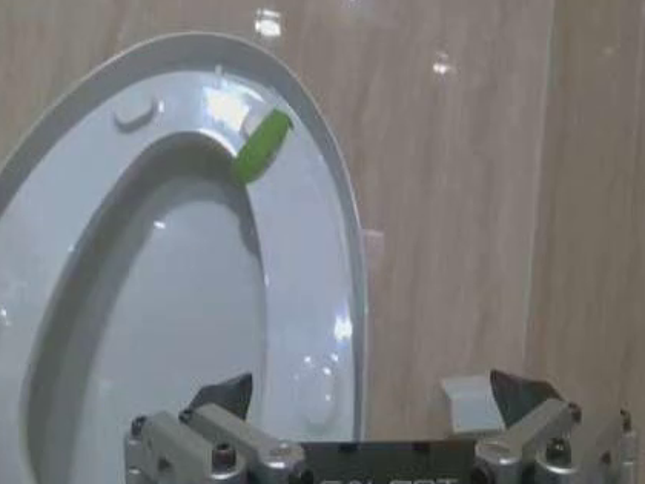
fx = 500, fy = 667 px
<question>What's the camera depth reading for the point at (487,3)? Round it.</question>
<answer>In this image, the depth of the point at (487,3) is roughly 79 centimeters.</answer>
<question>is the point at (624,391) further away than 130 centimeters from cam
Answer yes or no.</question>
<answer>no</answer>
<question>Which is the more faraway one, the point at (134,281) or the point at (432,69)?</question>
<answer>Of the pair the point at (134,281) and the point at (432,69), the one farther out is the point at (432,69).</answer>
